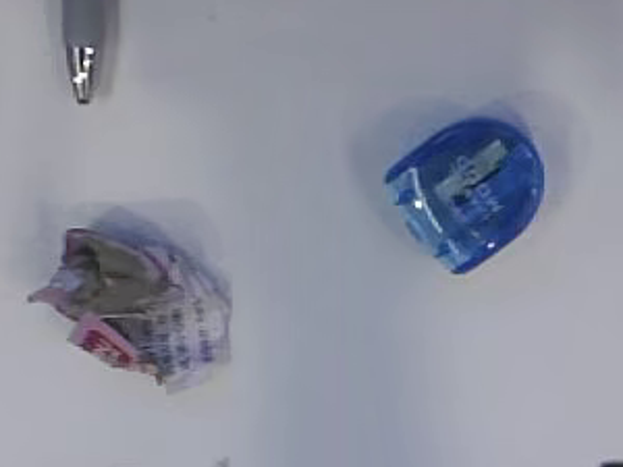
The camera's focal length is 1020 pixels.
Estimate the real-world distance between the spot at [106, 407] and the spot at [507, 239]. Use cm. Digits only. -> 13.6
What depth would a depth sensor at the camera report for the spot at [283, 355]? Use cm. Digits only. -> 30.6
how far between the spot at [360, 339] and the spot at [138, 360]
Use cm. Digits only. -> 6.5
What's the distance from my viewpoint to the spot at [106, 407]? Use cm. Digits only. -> 31.9
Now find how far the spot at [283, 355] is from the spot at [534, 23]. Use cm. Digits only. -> 12.0
